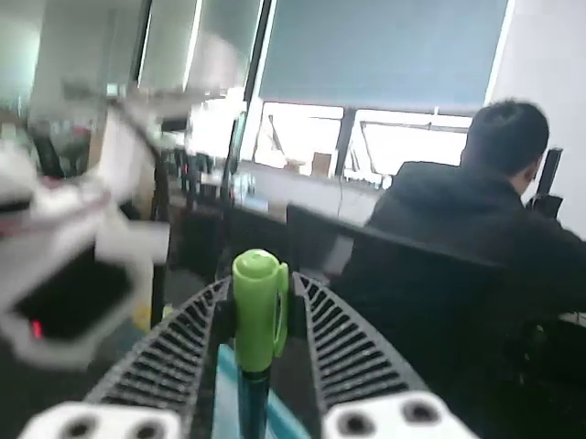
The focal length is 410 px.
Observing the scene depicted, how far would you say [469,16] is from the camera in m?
2.15

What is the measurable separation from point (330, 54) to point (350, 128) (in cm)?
51.0

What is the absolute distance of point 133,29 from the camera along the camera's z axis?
2.68m

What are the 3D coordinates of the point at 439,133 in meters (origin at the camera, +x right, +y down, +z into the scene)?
(0.828, -0.449, 2.263)

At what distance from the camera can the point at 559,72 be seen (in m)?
1.84

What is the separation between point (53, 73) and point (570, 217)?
2.81 meters

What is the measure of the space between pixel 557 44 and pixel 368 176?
112.6 centimetres

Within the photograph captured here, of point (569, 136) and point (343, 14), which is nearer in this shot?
point (569, 136)

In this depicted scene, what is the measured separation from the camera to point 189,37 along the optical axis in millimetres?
2935

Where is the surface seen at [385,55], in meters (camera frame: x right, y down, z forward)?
(0.576, -0.946, 2.443)

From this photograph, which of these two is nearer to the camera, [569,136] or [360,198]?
[569,136]

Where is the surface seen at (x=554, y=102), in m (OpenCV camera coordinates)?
(1.185, -0.505, 1.848)

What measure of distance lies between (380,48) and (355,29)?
0.23m

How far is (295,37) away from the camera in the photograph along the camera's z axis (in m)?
2.88

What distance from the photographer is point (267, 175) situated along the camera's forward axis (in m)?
3.06

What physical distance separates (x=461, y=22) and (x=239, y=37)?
1.65 m

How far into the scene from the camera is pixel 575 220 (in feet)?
5.83

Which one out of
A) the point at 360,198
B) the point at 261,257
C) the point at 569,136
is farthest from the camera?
the point at 360,198

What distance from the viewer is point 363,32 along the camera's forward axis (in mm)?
2536

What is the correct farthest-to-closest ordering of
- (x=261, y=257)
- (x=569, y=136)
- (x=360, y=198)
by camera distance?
1. (x=360, y=198)
2. (x=569, y=136)
3. (x=261, y=257)

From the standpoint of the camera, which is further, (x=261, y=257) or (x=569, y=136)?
(x=569, y=136)

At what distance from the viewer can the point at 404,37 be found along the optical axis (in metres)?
2.37

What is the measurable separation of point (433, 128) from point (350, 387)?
2393mm
